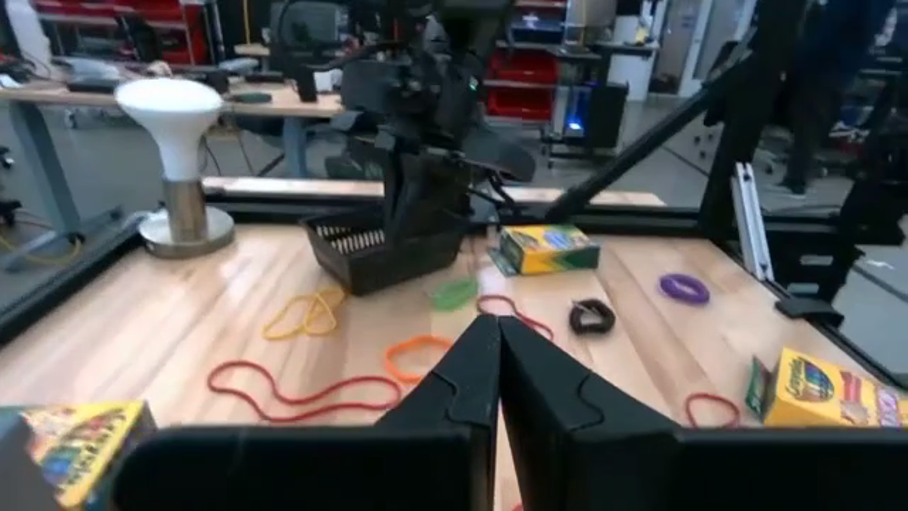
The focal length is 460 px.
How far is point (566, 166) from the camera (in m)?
3.56
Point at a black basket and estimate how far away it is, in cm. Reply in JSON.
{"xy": [371, 263], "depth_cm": 45.1}
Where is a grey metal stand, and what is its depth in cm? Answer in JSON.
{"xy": [71, 226], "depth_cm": 225.4}
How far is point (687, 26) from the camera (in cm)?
392.7
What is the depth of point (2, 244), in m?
2.17
